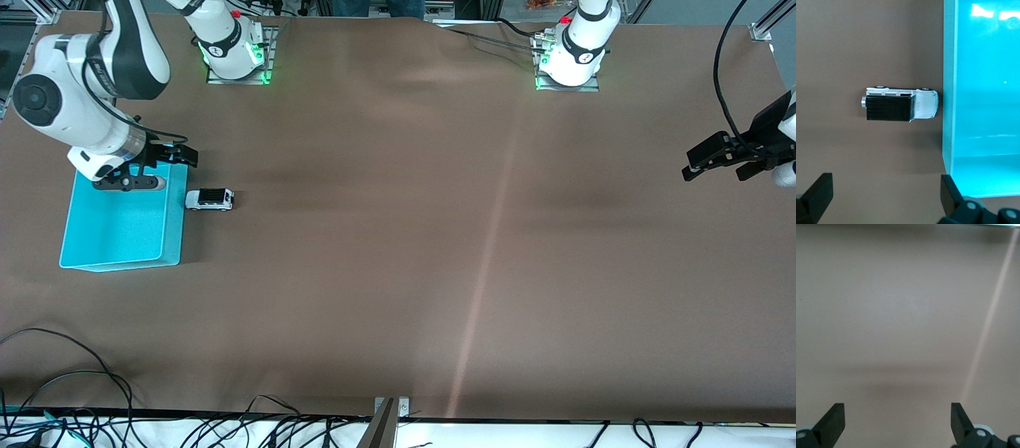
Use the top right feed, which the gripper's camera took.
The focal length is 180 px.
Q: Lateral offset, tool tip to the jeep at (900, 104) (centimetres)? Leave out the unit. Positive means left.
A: -1.2
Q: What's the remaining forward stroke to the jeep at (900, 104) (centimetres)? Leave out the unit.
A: 14.0
